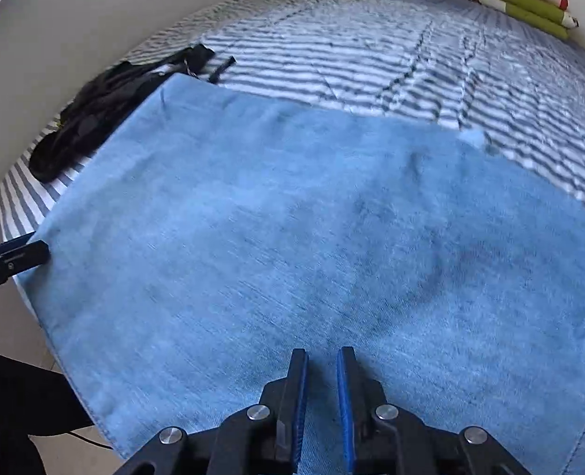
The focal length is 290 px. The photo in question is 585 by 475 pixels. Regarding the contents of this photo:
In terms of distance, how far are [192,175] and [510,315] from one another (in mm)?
204

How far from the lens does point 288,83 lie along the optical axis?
277 millimetres

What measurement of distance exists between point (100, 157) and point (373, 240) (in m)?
0.247

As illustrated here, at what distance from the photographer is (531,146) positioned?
0.634ft

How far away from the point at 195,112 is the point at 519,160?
0.279m

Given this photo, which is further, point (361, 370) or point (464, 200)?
point (464, 200)

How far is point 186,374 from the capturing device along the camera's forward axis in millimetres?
118

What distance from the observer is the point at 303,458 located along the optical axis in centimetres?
9.1

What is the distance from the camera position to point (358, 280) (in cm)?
12.6

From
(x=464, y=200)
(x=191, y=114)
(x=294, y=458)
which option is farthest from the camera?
(x=191, y=114)

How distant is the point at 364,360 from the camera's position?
0.358 feet

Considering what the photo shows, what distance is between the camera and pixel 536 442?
0.069 metres

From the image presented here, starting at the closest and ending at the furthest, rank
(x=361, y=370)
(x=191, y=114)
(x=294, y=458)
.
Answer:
1. (x=294, y=458)
2. (x=361, y=370)
3. (x=191, y=114)

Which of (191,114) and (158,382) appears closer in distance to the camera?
(158,382)

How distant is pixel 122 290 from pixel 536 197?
25.8 cm

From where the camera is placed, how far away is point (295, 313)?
12.4cm

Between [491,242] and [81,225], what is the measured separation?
273 millimetres

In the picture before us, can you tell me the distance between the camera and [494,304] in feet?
0.356

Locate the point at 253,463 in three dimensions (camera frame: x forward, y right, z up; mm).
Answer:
(57, -12, -58)

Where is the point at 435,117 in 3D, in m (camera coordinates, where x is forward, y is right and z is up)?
(0.219, 0.123, 0.113)

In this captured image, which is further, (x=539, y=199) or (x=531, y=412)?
(x=539, y=199)

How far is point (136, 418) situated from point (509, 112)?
1.327 ft

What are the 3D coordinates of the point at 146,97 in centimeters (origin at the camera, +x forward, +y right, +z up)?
(29.5, -18.4, 18.1)
